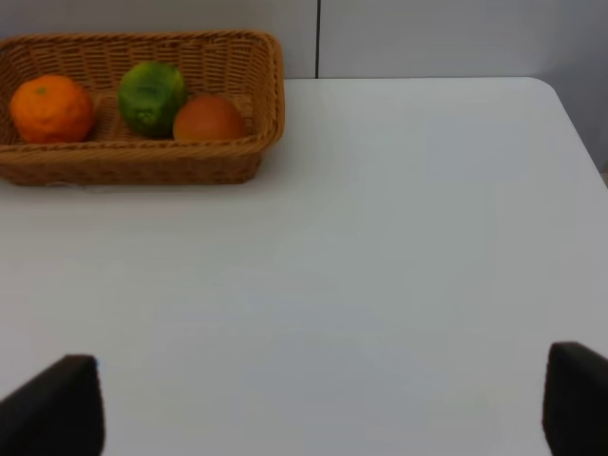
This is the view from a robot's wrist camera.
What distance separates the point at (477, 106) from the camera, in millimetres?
Maybe 651 millimetres.
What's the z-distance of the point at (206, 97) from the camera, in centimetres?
The point at (206, 97) sits about 55.4 centimetres away.
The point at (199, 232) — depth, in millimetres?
I'd say 515 millimetres.
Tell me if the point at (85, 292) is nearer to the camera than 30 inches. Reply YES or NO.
YES
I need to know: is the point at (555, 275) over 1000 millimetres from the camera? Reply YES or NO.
NO
